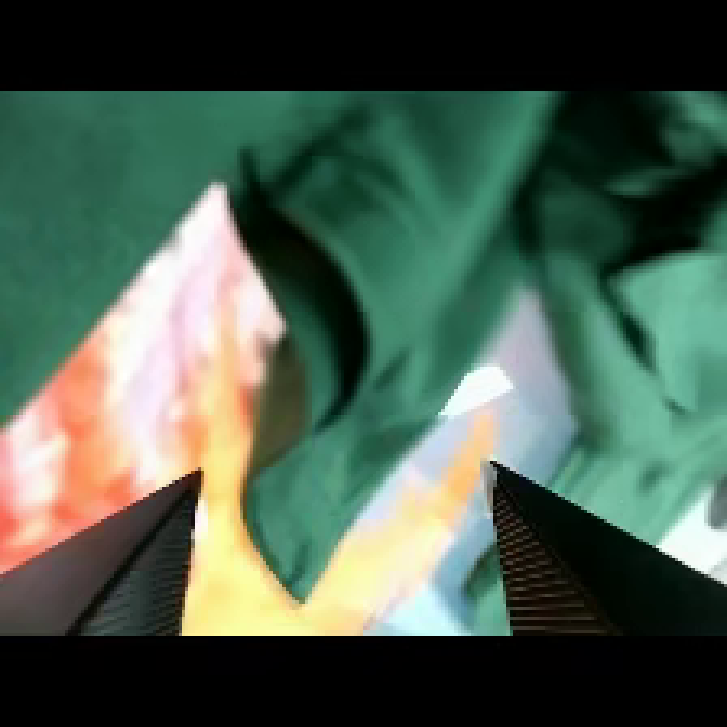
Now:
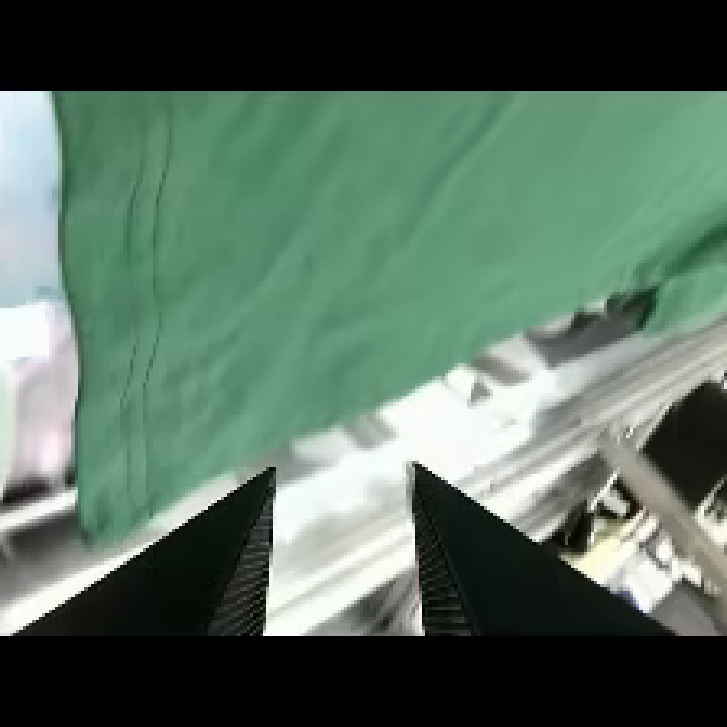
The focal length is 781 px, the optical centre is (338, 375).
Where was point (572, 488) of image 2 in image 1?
out of view
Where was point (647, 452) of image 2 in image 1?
out of view
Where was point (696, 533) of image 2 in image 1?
out of view
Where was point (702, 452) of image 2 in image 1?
out of view
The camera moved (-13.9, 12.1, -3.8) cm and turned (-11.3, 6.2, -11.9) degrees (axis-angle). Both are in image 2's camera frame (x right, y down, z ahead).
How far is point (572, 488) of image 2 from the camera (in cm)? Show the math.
In image 1: out of view, so can't triangulate
Depth ≈ 69.8 cm
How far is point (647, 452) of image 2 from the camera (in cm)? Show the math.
In image 1: out of view, so can't triangulate
Depth ≈ 73.6 cm
